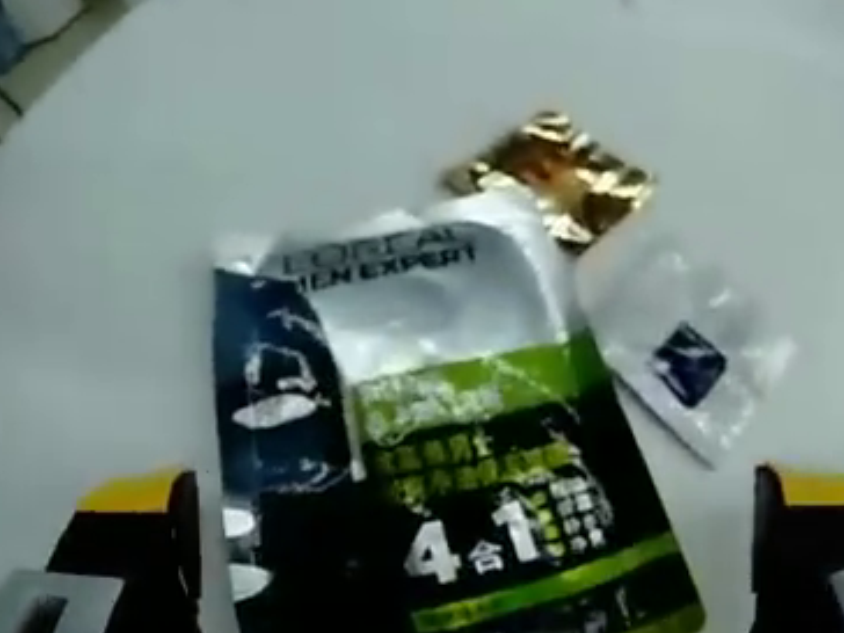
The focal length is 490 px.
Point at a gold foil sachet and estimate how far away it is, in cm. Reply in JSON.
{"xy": [550, 170], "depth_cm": 19.5}
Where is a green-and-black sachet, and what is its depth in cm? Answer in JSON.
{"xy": [434, 469], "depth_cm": 12.2}
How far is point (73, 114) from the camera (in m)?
0.234
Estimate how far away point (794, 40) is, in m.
0.317
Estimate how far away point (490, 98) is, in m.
0.226
